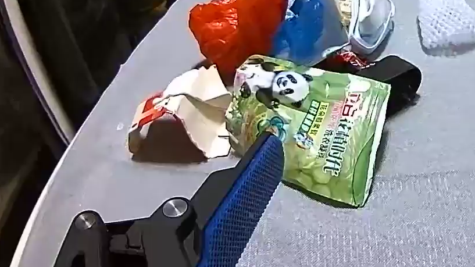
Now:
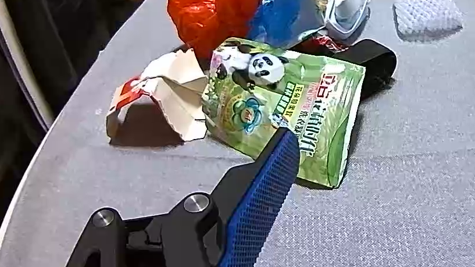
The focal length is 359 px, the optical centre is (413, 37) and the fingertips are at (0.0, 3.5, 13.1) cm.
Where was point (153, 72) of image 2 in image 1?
[176, 89]
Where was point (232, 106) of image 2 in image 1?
[256, 124]
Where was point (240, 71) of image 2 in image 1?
[264, 89]
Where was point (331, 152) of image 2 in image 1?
[356, 171]
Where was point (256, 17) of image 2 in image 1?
[279, 32]
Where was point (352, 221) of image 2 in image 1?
[377, 240]
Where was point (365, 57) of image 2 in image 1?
[390, 74]
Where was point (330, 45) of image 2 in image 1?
[354, 61]
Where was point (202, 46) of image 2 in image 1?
[224, 62]
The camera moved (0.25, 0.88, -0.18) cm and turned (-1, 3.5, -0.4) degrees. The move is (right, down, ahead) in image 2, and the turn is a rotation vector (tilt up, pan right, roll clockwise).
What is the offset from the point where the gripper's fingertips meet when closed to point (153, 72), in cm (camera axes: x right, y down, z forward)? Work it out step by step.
Same point in image 1: (176, 89)
Lens distortion: too large to triangulate
Estimated depth ≈ 22.7 cm
Right of the camera ≈ -20.5 cm
Down from the camera ≈ 2.8 cm
From the fingertips = (right, down, depth) - fingertips = (-20.5, 2.8, 22.7) - (0.0, 3.5, 13.1) = (-20.5, -0.7, 9.6) cm
Between the fingers? no
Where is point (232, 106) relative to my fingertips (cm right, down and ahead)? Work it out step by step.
Same point in image 1: (256, 124)
Lens distortion: too large to triangulate
Estimated depth ≈ 23.3 cm
Right of the camera ≈ -13.2 cm
Down from the camera ≈ 5.0 cm
From the fingertips = (right, down, depth) - fingertips = (-13.2, 5.0, 23.3) - (0.0, 3.5, 13.1) = (-13.2, 1.5, 10.2) cm
Between the fingers? no
